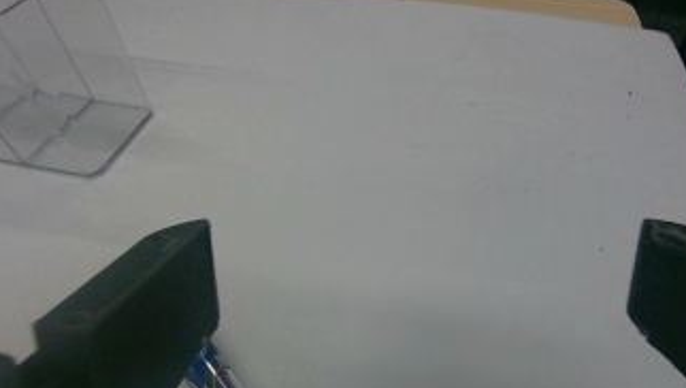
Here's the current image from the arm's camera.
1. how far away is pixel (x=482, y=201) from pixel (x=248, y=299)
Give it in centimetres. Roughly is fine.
About 12 centimeters apart.
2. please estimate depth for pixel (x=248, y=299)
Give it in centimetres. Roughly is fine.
That's 20 centimeters.
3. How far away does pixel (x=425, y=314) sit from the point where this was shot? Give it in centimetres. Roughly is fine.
Somewhere near 19 centimeters.
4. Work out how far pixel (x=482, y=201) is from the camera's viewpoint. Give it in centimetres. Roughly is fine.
22 centimeters, roughly.
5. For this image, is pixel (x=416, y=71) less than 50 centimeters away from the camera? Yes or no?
yes
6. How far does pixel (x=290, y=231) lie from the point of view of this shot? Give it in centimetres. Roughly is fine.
Its depth is about 22 centimeters.
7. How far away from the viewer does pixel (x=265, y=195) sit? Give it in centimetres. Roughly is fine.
Around 24 centimeters.
